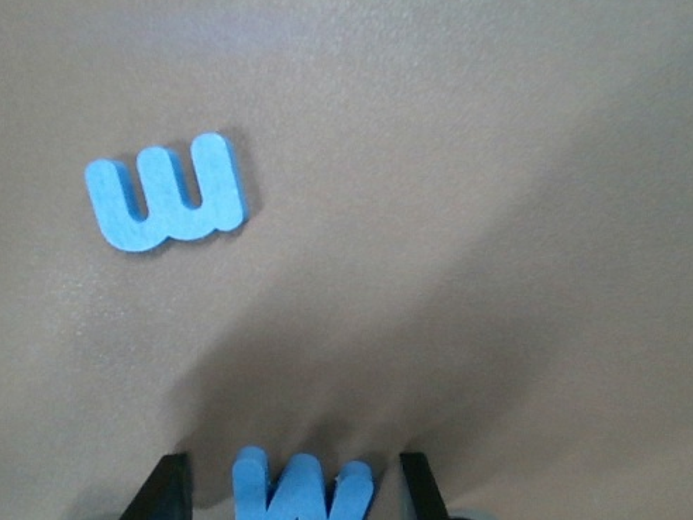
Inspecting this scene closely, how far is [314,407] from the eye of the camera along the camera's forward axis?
0.15 meters

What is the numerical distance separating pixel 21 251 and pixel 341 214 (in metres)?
0.09

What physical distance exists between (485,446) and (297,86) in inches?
4.29

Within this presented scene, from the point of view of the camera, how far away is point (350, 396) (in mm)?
149

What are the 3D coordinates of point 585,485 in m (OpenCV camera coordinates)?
(0.068, 0.064, 0.154)

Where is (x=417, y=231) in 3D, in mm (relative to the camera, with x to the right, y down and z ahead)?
(18, -7, 142)

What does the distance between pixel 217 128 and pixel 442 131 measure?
5.7cm

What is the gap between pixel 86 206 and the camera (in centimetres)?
14.1

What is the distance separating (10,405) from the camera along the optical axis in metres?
0.15

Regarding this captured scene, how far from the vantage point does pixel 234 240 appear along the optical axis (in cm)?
14.2

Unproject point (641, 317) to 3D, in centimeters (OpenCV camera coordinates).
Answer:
(7.8, 1.5, 14.6)

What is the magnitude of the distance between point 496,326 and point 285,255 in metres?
0.06

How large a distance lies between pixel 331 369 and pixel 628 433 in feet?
0.28

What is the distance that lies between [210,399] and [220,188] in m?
0.06

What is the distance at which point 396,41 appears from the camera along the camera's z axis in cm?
13.5

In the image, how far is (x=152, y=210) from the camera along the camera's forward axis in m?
0.13

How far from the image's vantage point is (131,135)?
0.453 ft

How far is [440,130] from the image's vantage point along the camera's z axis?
0.14 metres
